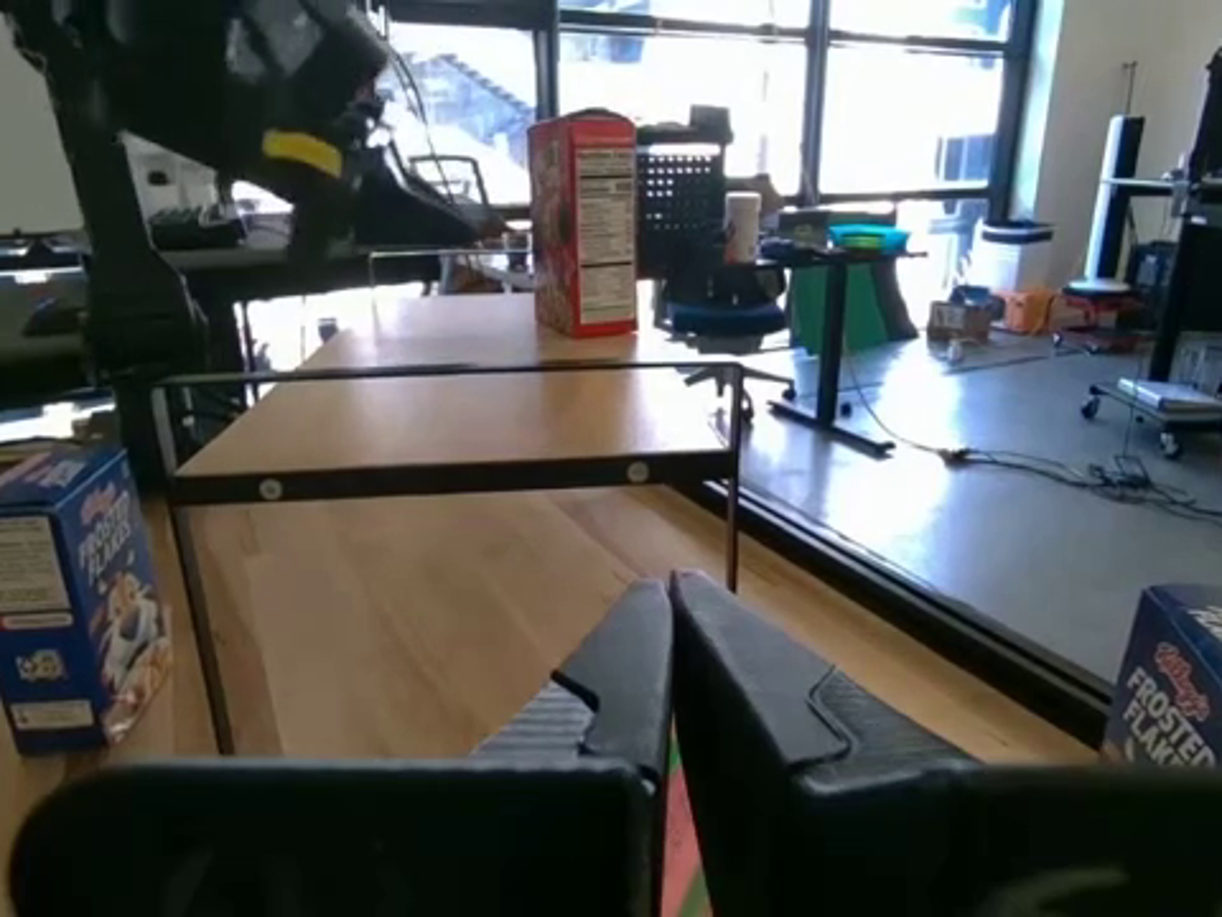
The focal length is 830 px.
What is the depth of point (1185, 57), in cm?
420.8
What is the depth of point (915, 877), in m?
0.041
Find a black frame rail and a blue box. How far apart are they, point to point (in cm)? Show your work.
Black frame rail: at (709, 467), depth ≈ 29.5 cm
Blue box: at (52, 538), depth ≈ 33.3 cm
Gap across the image ≈ 26.3 cm
Depth gap = 33.3 − 29.5 = 3.8 cm
Straight-line distance = √(gap across the image² + depth gap²) = √(26.3² + 3.8²) = 26.6 cm
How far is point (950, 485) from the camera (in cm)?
288.1
